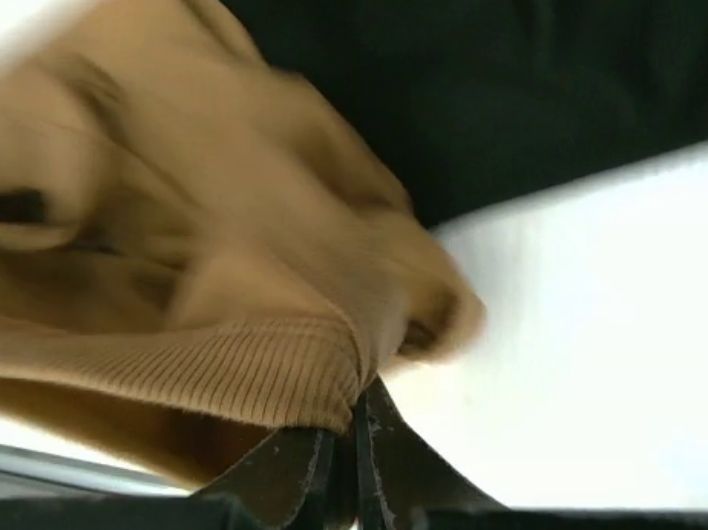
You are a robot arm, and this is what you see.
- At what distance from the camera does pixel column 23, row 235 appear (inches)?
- The depth is 9.5 inches.
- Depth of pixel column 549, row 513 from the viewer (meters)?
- It's roughly 0.033 meters from the lens.
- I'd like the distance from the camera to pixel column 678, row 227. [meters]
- About 0.223 meters.
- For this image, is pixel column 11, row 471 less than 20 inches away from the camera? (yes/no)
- yes
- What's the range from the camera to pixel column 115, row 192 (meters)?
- Its depth is about 0.254 meters.
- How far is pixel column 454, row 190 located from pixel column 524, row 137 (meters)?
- approx 0.033 meters
